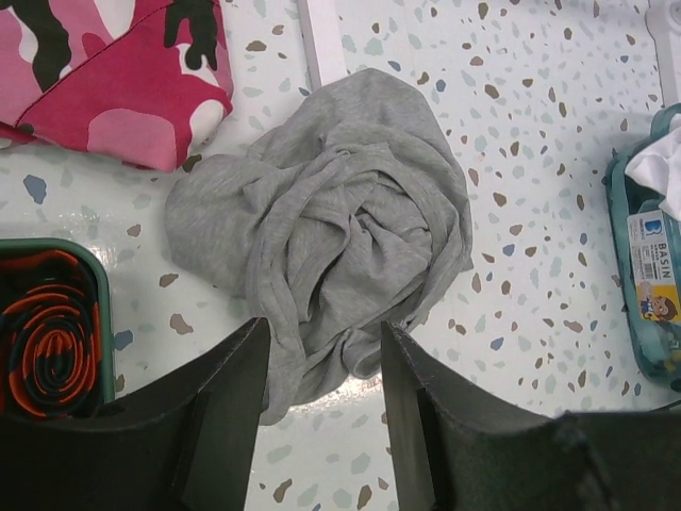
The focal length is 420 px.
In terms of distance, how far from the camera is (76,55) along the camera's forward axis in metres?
0.29

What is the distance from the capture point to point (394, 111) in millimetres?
373

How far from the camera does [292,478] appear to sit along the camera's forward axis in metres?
0.34

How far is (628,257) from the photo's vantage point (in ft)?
1.63

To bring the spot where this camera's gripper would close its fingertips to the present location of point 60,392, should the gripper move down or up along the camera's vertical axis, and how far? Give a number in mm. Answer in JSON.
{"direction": "down", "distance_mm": 57}

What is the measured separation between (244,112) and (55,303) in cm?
20.9

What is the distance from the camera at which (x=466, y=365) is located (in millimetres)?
413

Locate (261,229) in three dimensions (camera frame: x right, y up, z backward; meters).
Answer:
(-0.058, 0.020, -0.282)

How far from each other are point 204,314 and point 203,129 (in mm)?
140

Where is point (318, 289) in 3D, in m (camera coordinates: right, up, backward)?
(-0.022, -0.024, -0.325)

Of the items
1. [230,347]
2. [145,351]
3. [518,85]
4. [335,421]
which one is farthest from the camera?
[518,85]

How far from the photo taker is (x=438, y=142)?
0.38 m

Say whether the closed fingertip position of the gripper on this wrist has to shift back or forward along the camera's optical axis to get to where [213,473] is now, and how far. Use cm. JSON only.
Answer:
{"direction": "back", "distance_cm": 6.6}

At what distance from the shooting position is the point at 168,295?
1.040 feet

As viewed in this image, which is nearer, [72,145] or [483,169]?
[72,145]

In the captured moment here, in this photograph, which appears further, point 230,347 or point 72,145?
point 72,145

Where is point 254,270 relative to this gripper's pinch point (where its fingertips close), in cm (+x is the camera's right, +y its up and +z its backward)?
(-5.5, 1.6, -13.5)

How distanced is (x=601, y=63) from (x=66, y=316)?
67.5 centimetres

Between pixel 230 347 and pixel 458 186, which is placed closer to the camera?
pixel 230 347

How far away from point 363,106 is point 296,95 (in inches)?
2.69

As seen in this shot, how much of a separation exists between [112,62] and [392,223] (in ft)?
0.79

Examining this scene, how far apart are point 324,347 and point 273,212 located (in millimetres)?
120

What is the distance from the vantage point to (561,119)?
51.3 centimetres

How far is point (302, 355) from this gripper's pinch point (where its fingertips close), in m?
0.17

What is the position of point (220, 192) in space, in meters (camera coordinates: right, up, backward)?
(-0.092, 0.048, -0.300)

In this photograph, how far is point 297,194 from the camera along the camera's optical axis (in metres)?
0.28

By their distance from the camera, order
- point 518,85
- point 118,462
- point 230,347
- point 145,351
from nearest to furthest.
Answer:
point 118,462 → point 230,347 → point 145,351 → point 518,85
